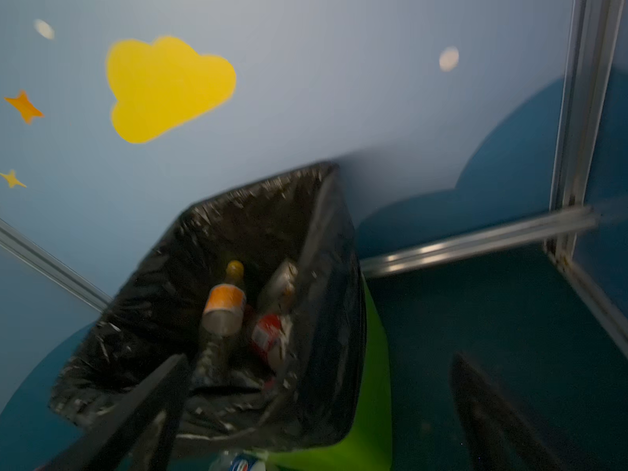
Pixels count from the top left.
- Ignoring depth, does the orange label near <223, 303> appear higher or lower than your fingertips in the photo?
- higher
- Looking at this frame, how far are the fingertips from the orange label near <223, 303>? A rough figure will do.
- ~13 in
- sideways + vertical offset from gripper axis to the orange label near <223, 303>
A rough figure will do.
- 5 in to the left / 8 in down
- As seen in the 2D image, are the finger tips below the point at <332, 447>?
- no
